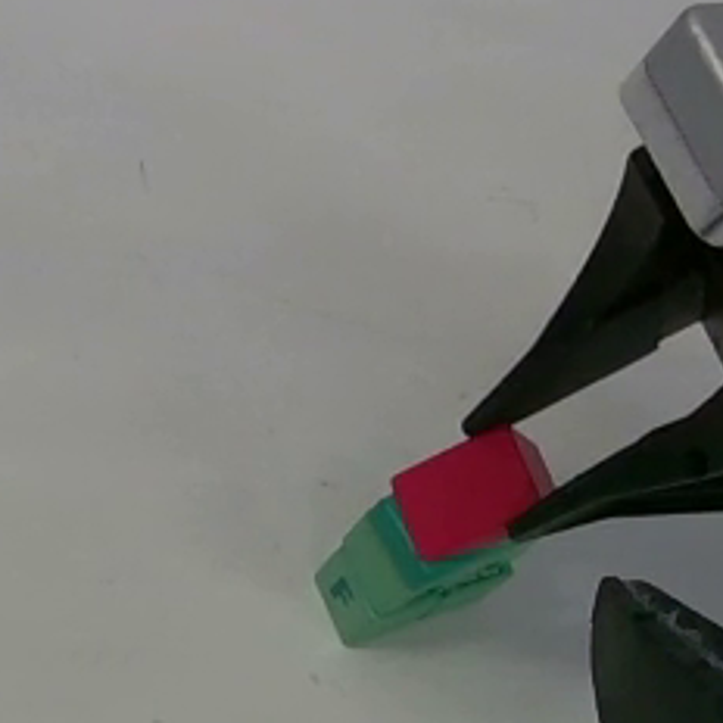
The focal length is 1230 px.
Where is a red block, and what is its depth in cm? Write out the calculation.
Pixel: (459, 497)
Endpoints: (408, 528), (542, 461)
Span in pixels = sqrt((542 - 408)^2 + (528 - 461)^2) = 150 px
Real span: about 4.6 cm
Distance = focal length * real span / span in pixels = 1230 * 4.6 / 150 = 37.7 cm
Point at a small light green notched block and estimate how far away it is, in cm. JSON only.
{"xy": [375, 587], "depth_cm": 40.9}
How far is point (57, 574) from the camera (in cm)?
42.0
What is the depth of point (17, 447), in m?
0.435
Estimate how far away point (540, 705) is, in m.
0.456
